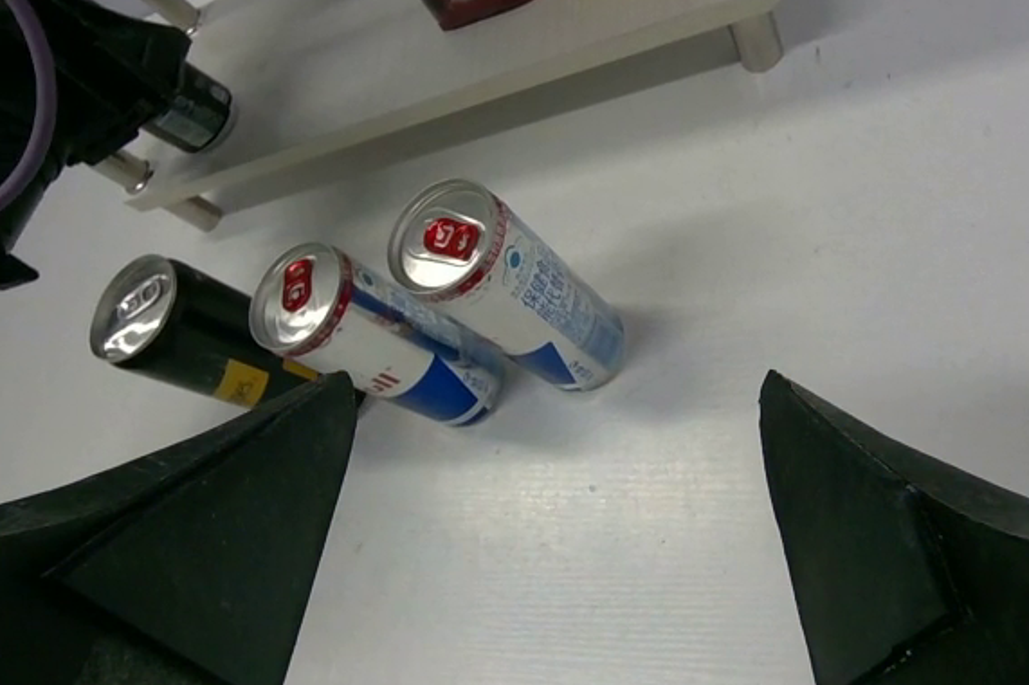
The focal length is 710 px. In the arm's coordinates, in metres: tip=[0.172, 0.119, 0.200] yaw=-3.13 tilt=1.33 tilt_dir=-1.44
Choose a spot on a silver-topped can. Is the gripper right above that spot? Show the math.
Silver-topped can: pixel (462, 249)
Going straight down, the gripper lands at: (764, 518)
Error right in the picture ≈ -0.076 m
Error up in the picture ≈ 0.087 m
Picture right, in the arm's axes = (cos(yaw), sin(yaw)) = (cos(-3.13), sin(-3.13)) = (-1.000, -0.012)
Picture up, in the arm's axes = (-sin(yaw), cos(yaw)) = (0.012, -1.000)
Move = error right × picture right + error up × picture up = -0.076 × (-1.000, -0.012) + 0.087 × (0.012, -1.000) = (0.077, -0.086) m
Goal = tip + move = (0.172, 0.119) + (0.077, -0.086) = (0.249, 0.033) m
Length of the move = √(0.077² + (-0.086)²) = 0.115 m
Lined up (within 0.02 m)? 0.115 ≥ 0.02, so no
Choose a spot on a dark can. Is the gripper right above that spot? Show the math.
Dark can: pixel (170, 325)
Going straight down, the gripper lands at: (764, 518)
Error right in the picture ≈ -0.228 m
Error up in the picture ≈ 0.080 m
Picture right, in the arm's axes = (cos(yaw), sin(yaw)) = (cos(-3.13), sin(-3.13)) = (-1.000, -0.012)
Picture up, in the arm's axes = (-sin(yaw), cos(yaw)) = (0.012, -1.000)
Move = error right × picture right + error up × picture up = -0.228 × (-1.000, -0.012) + 0.080 × (0.012, -1.000) = (0.229, -0.077) m
Goal = tip + move = (0.172, 0.119) + (0.229, -0.077) = (0.401, 0.042) m
Length of the move = √(0.229² + (-0.077)²) = 0.242 m
Lined up (within 0.02 m)? 0.242 ≥ 0.02, so no
